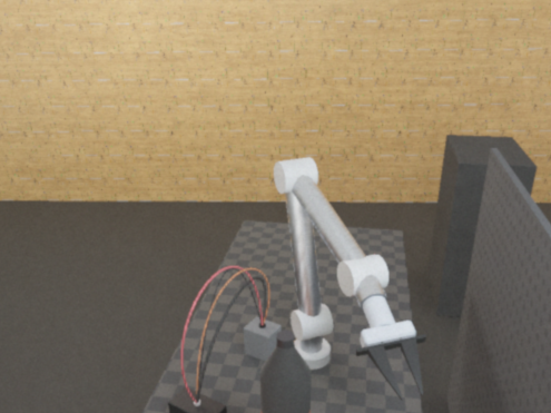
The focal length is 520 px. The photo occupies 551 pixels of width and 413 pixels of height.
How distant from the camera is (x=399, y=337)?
36.38 inches

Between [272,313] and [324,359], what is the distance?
0.259m

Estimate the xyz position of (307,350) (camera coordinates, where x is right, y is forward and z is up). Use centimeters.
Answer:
(7.7, 123.0, -34.2)

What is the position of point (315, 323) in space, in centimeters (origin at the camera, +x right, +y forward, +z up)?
(9.2, 119.4, -27.0)

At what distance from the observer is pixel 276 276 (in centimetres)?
162.6

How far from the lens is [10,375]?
2.345m

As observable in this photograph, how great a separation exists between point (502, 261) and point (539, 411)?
0.485 meters

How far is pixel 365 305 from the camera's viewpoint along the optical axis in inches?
38.79

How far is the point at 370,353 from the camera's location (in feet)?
3.007

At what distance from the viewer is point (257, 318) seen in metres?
1.289

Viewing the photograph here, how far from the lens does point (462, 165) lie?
7.911 ft

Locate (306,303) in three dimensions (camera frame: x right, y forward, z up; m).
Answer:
(0.072, 1.195, -0.224)

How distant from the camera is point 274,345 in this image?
125.6cm

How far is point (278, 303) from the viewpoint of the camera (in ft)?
4.886

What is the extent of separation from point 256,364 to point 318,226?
15.56 inches
